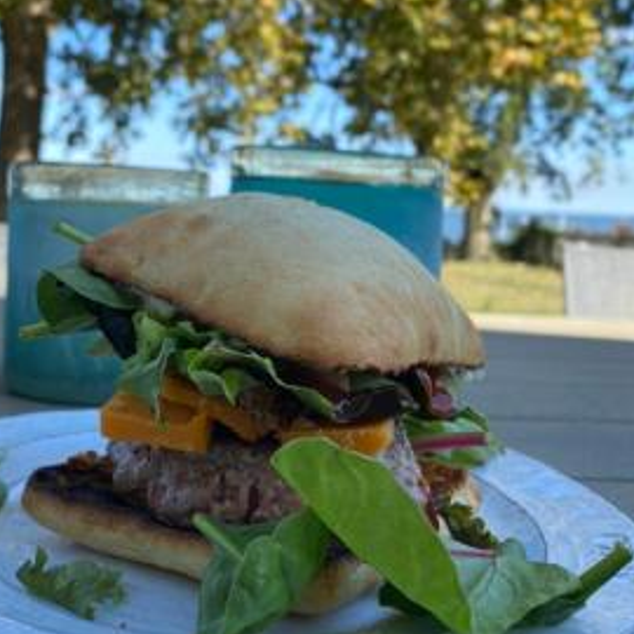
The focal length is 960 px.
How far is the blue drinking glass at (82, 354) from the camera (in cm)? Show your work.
Edge pixels: (96, 163), (96, 405)
Real size ≈ 10.0 cm
Apparent size = 405 - 163 = 242 px
Distance = focal length × real size / apparent size = 960 × 10.0 / 242 = 39.7 cm
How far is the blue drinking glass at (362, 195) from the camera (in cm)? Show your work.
Edge pixels: (233, 149), (443, 237)
Real size ≈ 9.4 cm
Apparent size = √((443 - 233)² + (237 - 149)²) = 228 px
Distance = focal length × real size / apparent size = 960 × 9.4 / 228 = 39.6 cm
